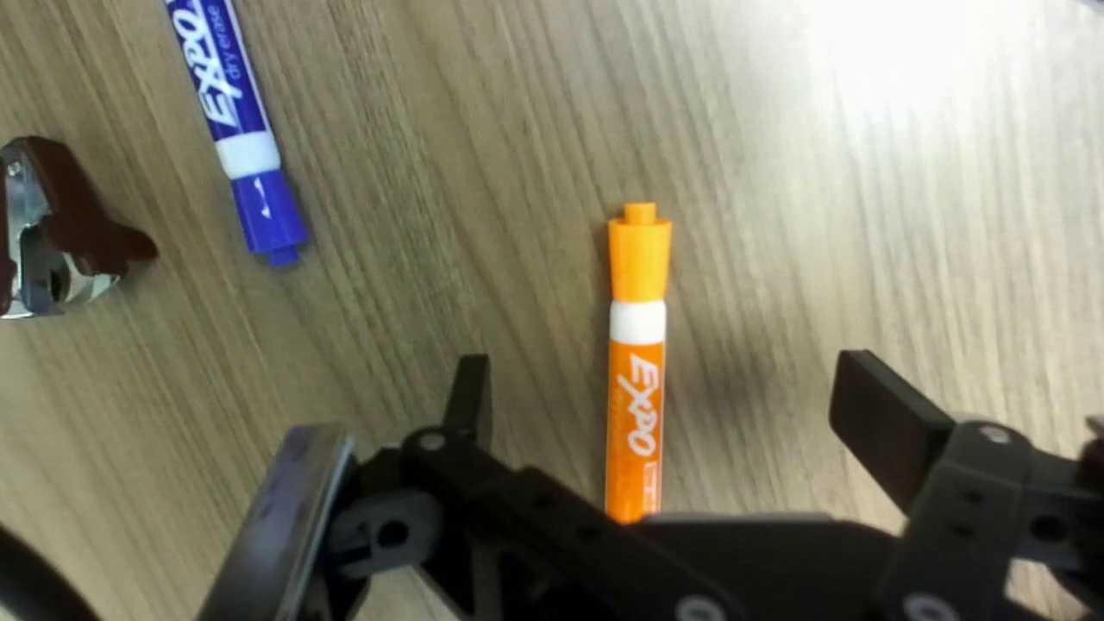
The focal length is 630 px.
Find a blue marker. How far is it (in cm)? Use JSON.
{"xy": [278, 229], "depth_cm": 20.1}
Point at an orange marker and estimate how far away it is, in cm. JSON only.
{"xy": [638, 231], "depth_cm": 19.2}
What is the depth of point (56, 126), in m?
0.21
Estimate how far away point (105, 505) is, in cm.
25.2
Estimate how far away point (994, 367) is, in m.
0.20
